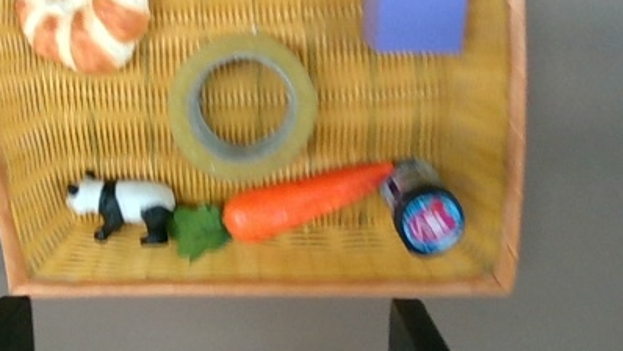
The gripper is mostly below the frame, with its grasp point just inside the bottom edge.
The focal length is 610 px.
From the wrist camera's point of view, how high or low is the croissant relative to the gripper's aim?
3.7 in up.
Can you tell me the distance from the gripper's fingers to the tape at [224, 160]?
11.8 in.
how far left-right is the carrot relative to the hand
0.8 in to the right.
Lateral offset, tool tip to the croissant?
4.2 in to the left.
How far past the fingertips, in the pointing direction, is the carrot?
12.4 in.
